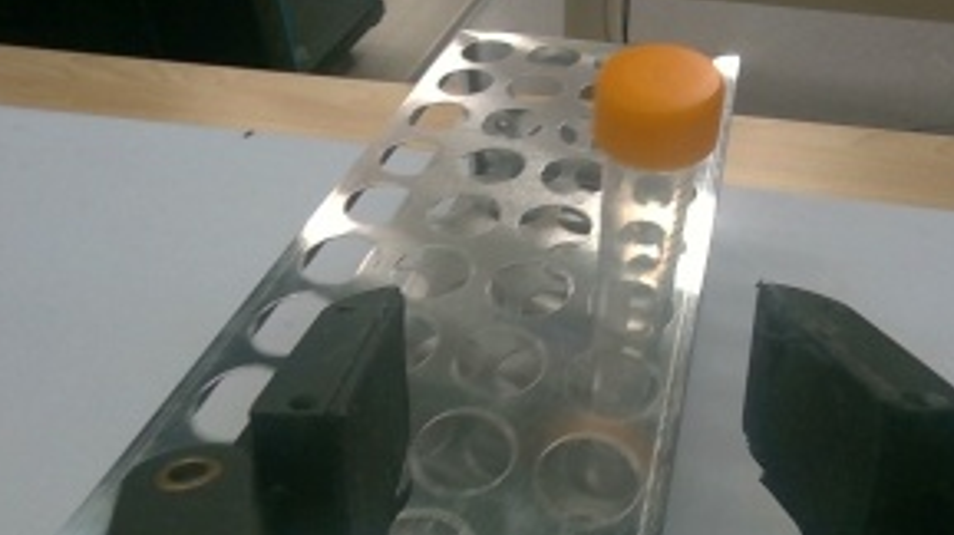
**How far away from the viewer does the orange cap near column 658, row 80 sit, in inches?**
4.5

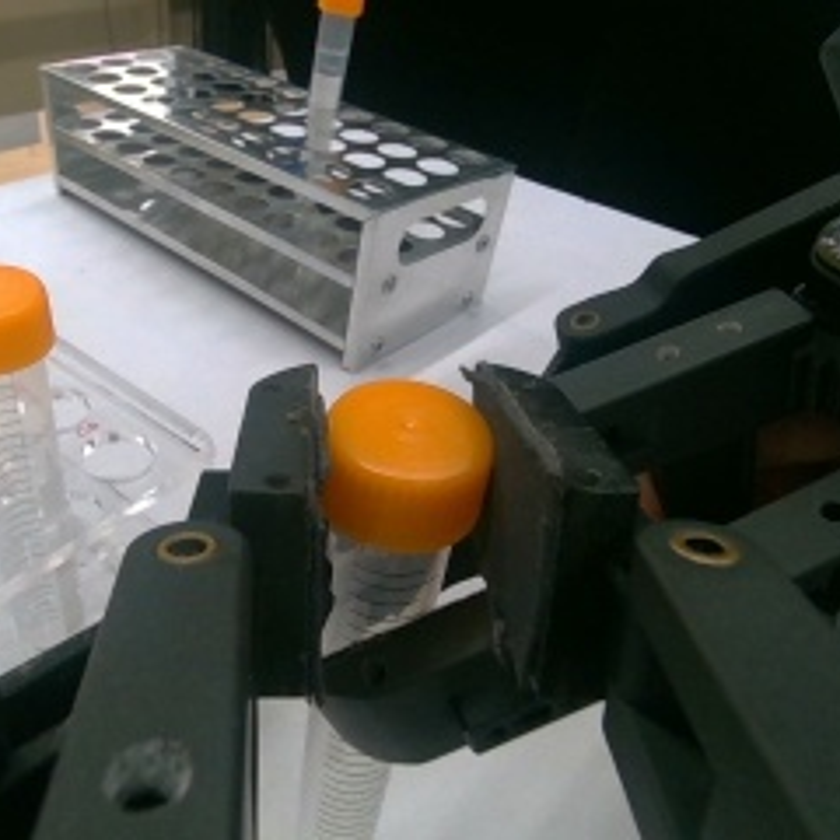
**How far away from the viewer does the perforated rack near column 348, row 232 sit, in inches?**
12.6

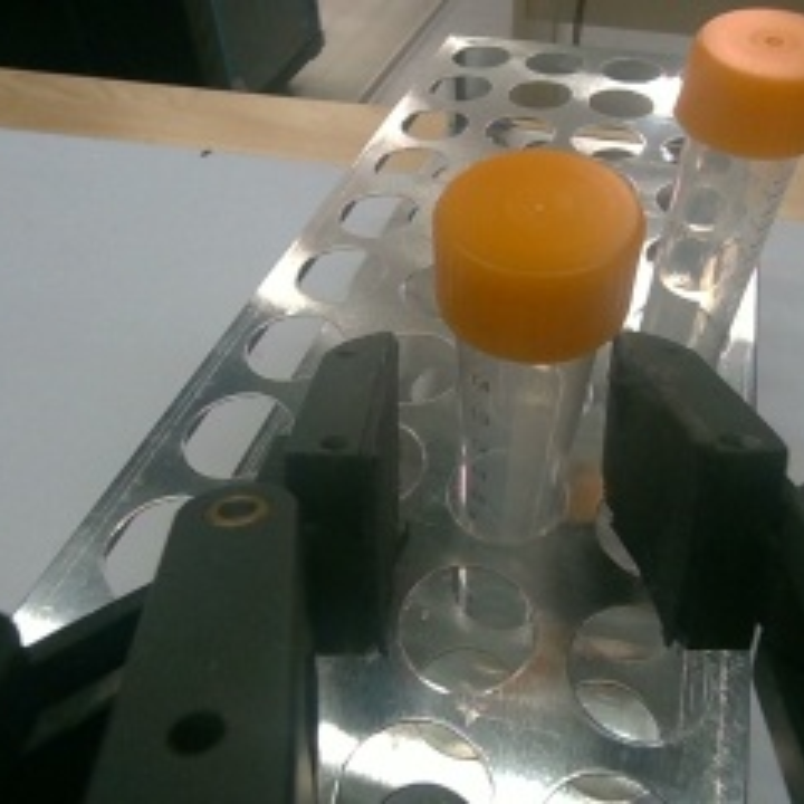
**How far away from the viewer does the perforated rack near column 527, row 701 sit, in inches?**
3.7

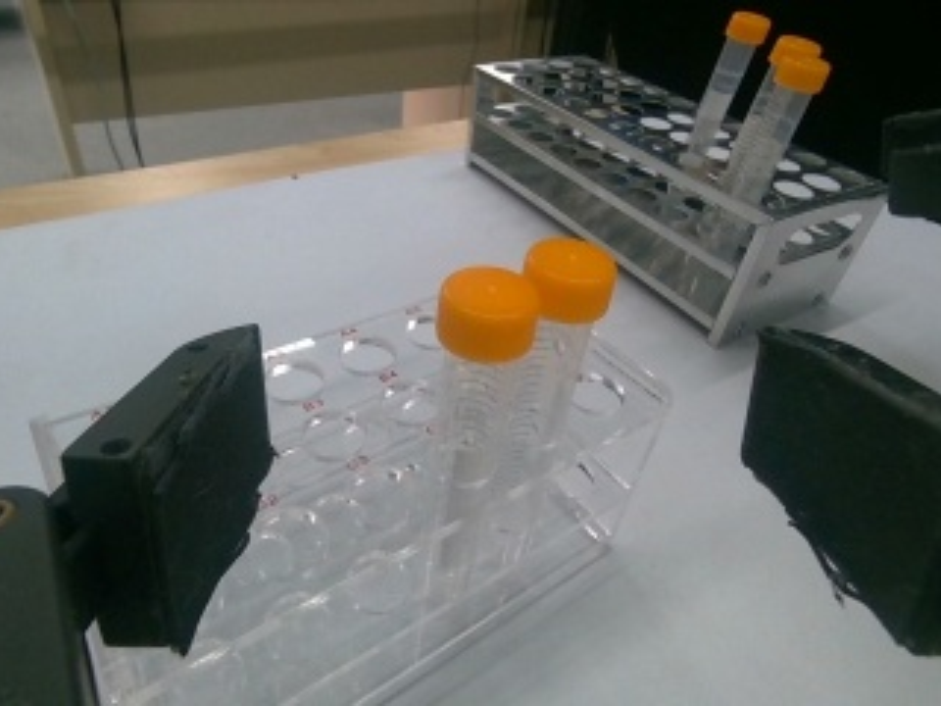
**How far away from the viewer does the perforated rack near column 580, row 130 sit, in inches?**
14.7

